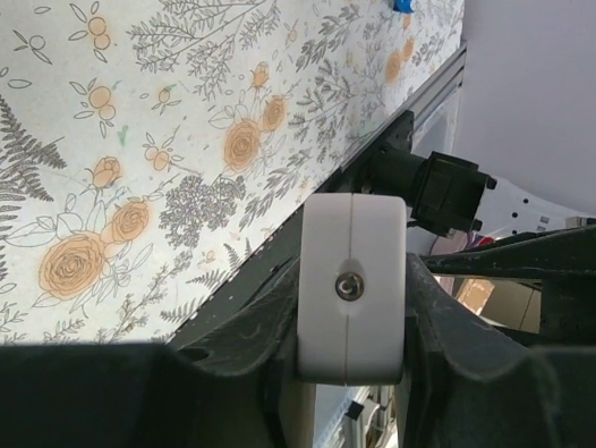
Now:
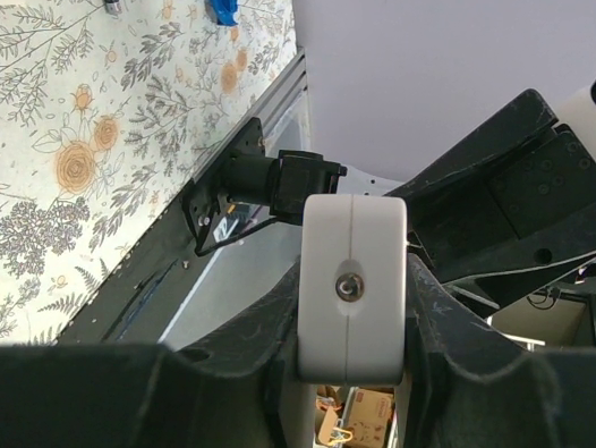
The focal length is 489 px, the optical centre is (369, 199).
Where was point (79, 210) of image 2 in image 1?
[237, 188]
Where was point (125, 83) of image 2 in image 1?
[299, 64]
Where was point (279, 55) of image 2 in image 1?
[443, 47]
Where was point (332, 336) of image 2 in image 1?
moved
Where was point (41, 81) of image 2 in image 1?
[227, 55]
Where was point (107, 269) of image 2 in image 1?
[250, 249]
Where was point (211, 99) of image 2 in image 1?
[372, 87]
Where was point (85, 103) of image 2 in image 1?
[261, 82]
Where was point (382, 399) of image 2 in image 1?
hidden
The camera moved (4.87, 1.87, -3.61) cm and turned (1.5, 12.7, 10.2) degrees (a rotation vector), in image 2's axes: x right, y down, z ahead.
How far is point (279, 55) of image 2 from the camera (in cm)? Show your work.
In image 1: (443, 47)
Lens distortion: small
With the camera's turn undone = (443, 47) rotated by (-1.5, -12.7, -10.2) degrees = (308, 60)
Shift in x = 308 - 279 = 29 px
Pixels from centre = 308 - 369 = -61 px
Depth = (focal length * move right - pixels from centre * move ahead) / shift = (489 * 4.87 - (-61) * (-3.61)) / 29 = (2381.43 - 220.21) / 29 = 2161.22 / 29 = 74.5 cm
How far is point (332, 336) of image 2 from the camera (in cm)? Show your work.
In image 1: it moved, so can't triangulate
Estimated depth ~ 9.6 cm
